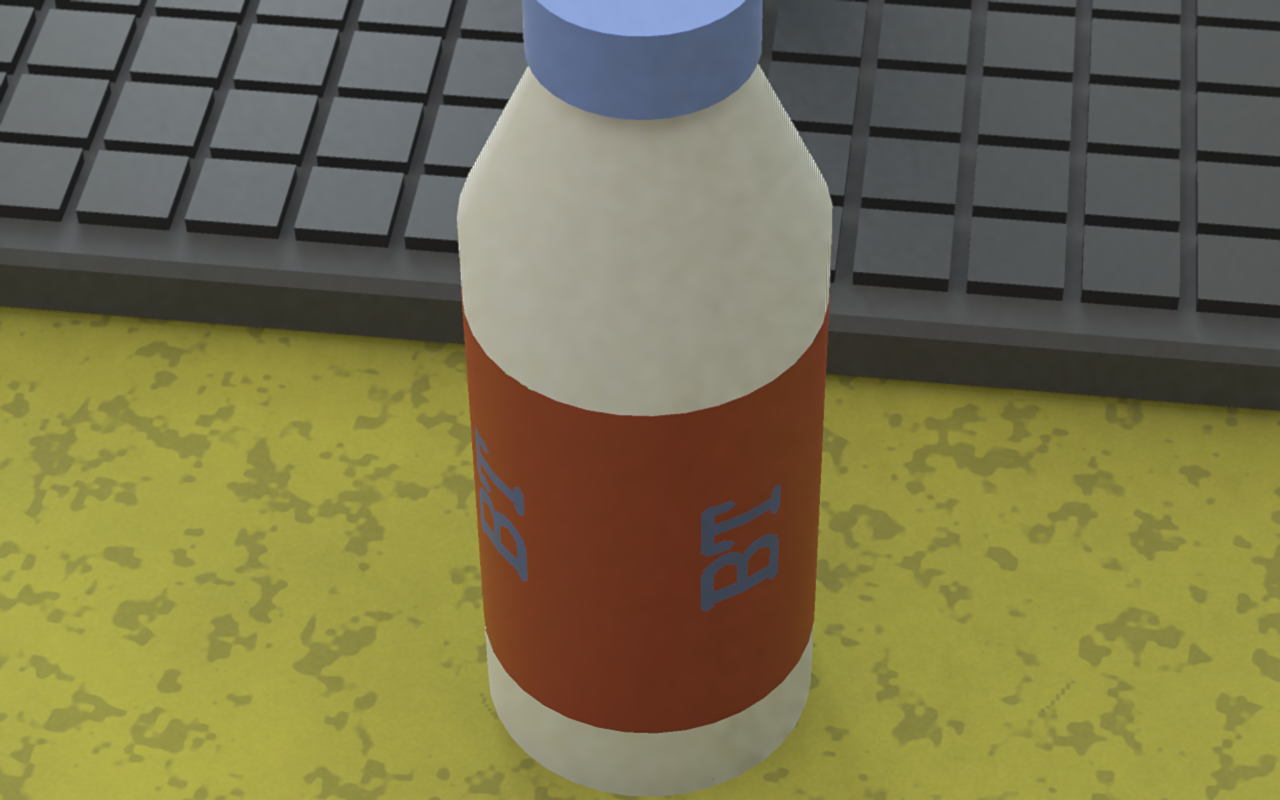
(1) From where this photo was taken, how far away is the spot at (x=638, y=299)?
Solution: 387 millimeters.
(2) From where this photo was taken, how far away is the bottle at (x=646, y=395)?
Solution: 396 millimeters.
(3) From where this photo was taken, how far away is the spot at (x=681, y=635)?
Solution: 430 millimeters.
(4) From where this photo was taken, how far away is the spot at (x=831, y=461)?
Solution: 504 millimeters.
